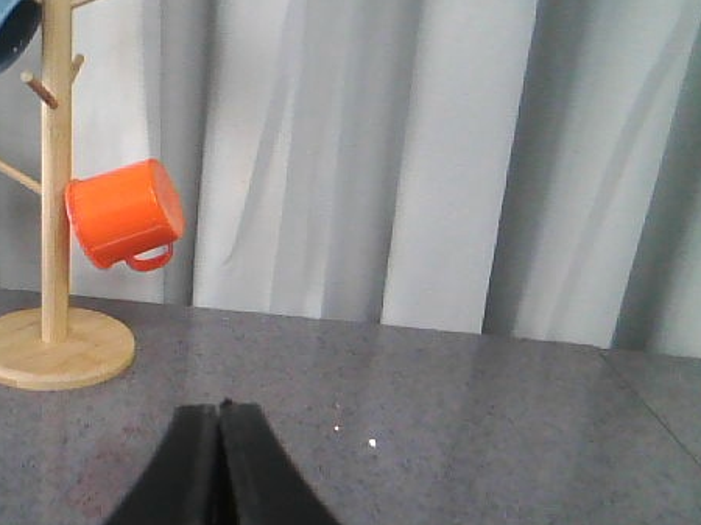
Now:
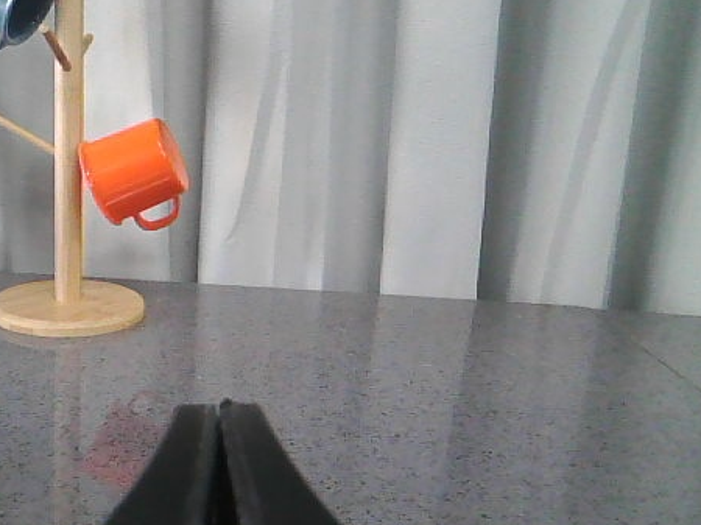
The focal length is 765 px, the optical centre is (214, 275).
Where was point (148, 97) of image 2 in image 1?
[143, 122]
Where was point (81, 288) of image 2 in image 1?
[69, 323]
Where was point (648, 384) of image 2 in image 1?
[656, 465]
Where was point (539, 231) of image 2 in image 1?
[552, 268]
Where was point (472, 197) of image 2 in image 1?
[485, 232]
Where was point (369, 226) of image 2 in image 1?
[374, 252]
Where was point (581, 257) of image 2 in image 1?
[594, 296]
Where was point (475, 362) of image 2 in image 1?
[478, 430]
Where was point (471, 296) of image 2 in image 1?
[475, 330]
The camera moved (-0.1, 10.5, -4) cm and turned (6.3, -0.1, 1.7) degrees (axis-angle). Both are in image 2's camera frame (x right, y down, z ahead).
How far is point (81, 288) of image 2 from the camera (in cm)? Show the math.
Match in image 1: (69, 323)
Lens distortion: small
Corrected for the turn = (69, 323) rotated by (-6.3, 0.1, -1.7) degrees = (71, 413)
Parallax in y = 413 - 288 = 125 px
Pixels from centre = 413 - 275 = 138 px
Depth = (focal length · move down - pixels from centre · move ahead) / parallax = (765 · 10.5 - 138 · (-4)) / 125 = (8032.5 - (-552)) / 125 = 8584.5 / 125 = 68.7 cm
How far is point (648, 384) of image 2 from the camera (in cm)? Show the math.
Match in image 1: (656, 465)
Lens distortion: small
Corrected for the turn = (656, 465) rotated by (-6.3, 0.1, -1.7) degrees = (680, 544)
Parallax in y = 544 - 384 = 160 px
Pixels from centre = 544 - 275 = 269 px
Depth = (focal length · move down - pixels from centre · move ahead) / parallax = (765 · 10.5 - 269 · (-4)) / 160 = (8032.5 - (-1076)) / 160 = 9108.5 / 160 = 56.9 cm
